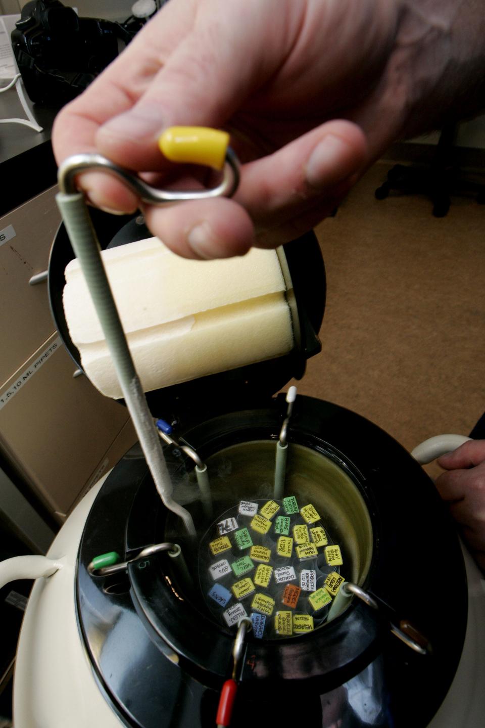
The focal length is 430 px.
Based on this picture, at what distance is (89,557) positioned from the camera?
0.45 m

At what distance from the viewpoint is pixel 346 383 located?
4.71 ft

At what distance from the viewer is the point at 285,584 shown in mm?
526

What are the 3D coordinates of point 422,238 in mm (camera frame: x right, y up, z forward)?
(841, 588, 2020)

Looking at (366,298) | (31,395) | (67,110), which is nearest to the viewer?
(67,110)

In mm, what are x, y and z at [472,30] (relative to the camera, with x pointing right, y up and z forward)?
(261, 378, 490)

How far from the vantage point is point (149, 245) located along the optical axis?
0.45 m

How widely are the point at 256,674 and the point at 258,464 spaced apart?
0.86 feet

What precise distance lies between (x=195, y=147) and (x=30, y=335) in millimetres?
667

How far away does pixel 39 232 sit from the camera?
761 mm

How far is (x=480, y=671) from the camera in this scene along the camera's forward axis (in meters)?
0.41

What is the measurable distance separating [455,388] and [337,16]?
4.13 ft

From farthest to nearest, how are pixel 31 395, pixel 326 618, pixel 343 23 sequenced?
pixel 31 395 > pixel 326 618 > pixel 343 23

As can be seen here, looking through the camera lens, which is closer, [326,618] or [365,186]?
[326,618]

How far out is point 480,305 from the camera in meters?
1.67

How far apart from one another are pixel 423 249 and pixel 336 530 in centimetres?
172

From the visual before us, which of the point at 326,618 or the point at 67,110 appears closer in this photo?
the point at 67,110

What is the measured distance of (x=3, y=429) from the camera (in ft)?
2.42

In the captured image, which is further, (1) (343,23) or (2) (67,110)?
(1) (343,23)

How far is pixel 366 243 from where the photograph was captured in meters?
2.01

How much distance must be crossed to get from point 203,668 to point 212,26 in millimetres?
495

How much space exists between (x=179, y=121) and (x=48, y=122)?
76cm

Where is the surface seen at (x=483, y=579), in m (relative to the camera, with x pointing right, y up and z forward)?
(0.26, -0.24, 0.47)
